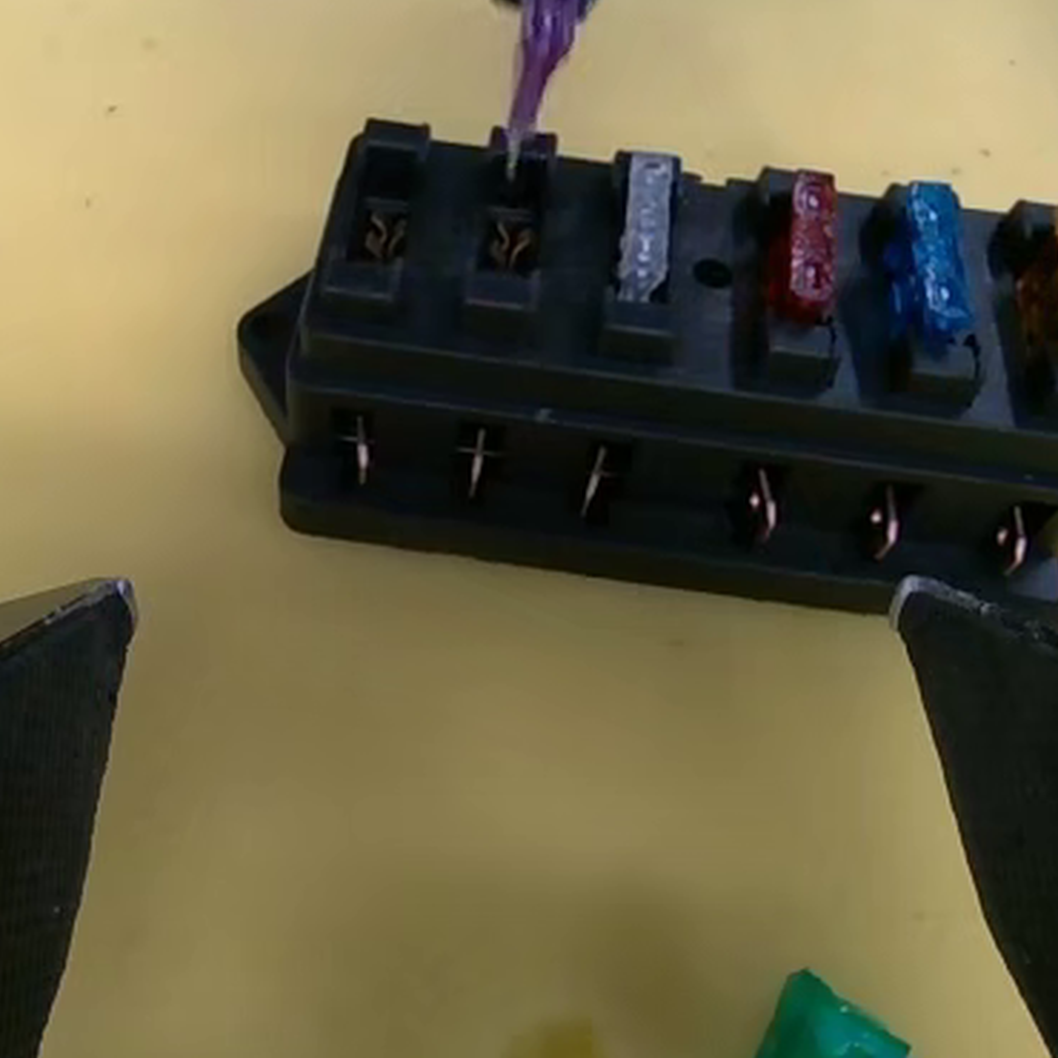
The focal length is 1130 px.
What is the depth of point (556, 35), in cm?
10.8
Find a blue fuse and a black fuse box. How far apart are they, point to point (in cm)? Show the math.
Blue fuse: pixel (933, 313), depth ~ 11.7 cm
Black fuse box: pixel (470, 384), depth ~ 12.4 cm
Difference in the image plane ~ 4.8 cm
Depth difference = 12.4 - 11.7 = 0.7 cm
Total distance = sqrt(difference in the image plane**2 + depth difference**2) = sqrt(4.8**2 + 0.7**2) = 4.9 cm
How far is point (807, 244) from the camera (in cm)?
12.1
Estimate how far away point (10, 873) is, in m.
0.074
